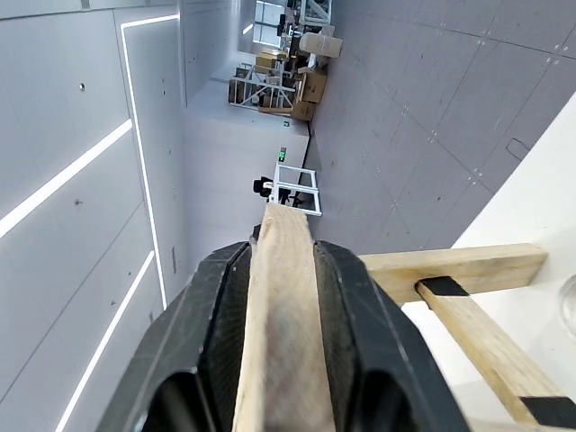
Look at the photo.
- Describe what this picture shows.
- A dark two-fingered gripper holds a piece of light wood beside more wooden pieces on a white surface, with cardboard boxes and metal frames in the large room behind.
- Say the depth of the board located at x=281, y=315. Say it as you would aloud.
- Ninety-five millimetres
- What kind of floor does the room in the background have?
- It has a grey floor divided into large tiles or panels.
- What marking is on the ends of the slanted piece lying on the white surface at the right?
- It has black bands at its ends.
